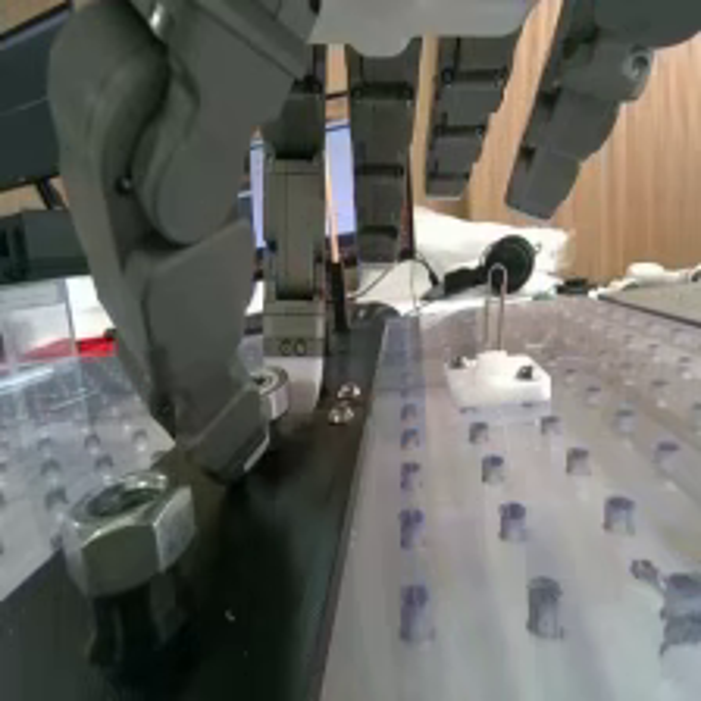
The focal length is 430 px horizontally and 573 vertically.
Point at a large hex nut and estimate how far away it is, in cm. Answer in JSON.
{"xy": [136, 530], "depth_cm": 6.8}
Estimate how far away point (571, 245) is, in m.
1.078
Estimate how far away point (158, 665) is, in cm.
7.0
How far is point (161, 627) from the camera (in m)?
0.073
